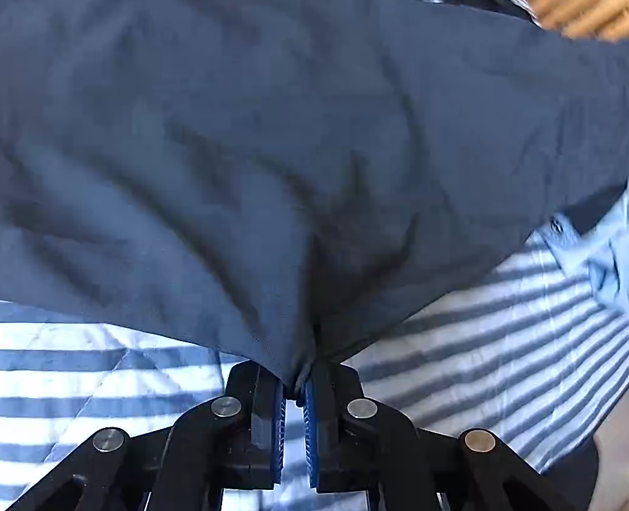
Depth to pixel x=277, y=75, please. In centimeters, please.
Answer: Along the camera's viewing axis, pixel x=277, y=75 is 21.2 centimeters out.
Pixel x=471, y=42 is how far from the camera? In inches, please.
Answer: From where the picture was taken, pixel x=471, y=42 is about 10.2 inches away.
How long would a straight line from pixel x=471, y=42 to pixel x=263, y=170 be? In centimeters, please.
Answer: Measured in 3D, the distance from pixel x=471, y=42 to pixel x=263, y=170 is 21.6 centimeters.
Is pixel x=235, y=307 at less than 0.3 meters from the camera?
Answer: Yep
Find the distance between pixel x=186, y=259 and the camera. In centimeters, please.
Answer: Along the camera's viewing axis, pixel x=186, y=259 is 15.5 centimeters out.
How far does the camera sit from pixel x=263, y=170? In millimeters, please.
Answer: From where the picture was taken, pixel x=263, y=170 is about 187 millimeters away.
